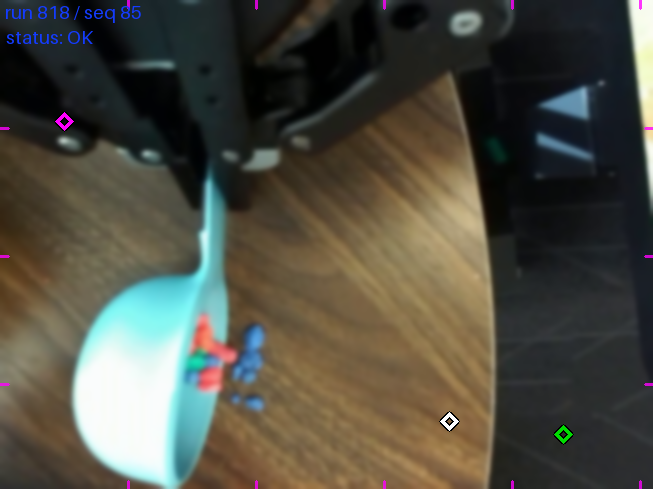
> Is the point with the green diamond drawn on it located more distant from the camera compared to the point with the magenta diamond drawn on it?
Yes
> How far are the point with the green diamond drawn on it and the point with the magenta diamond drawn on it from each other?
My estimate is 134.9 centimetres.
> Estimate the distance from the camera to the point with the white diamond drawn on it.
Roughly 18.4 centimetres from the viewpoint.
